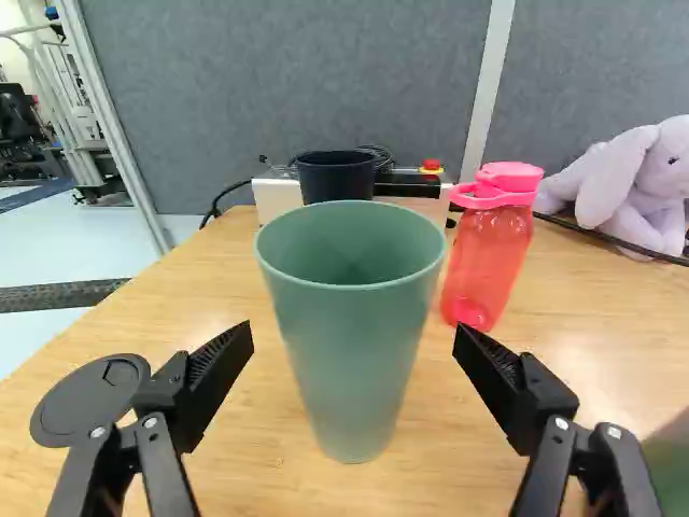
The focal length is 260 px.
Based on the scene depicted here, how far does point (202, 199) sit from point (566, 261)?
32.66 inches

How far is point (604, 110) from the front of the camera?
1.657ft

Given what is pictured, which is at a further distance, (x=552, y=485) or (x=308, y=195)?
(x=308, y=195)

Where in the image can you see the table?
[259, 464]

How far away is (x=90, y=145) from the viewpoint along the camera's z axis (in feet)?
7.570

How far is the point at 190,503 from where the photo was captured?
7.7 centimetres

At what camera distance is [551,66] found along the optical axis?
1.566ft

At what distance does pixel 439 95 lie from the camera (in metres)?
0.522

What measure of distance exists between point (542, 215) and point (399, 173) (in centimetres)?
30.1

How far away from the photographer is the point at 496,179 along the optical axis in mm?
209

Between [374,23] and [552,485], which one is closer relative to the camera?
[552,485]

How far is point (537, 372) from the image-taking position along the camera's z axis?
0.119 meters

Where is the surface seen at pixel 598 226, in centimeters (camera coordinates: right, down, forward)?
(42.6, -7.4, 44.2)

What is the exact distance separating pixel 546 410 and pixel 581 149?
68.7 cm

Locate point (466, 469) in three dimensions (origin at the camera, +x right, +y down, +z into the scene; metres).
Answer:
(0.080, 0.142, 0.180)

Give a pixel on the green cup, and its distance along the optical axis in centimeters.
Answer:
[350, 377], 11.6 centimeters

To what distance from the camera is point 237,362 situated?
15.9 cm

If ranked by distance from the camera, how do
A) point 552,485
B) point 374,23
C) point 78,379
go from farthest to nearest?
point 374,23
point 78,379
point 552,485

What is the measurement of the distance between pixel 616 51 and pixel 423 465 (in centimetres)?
75.4
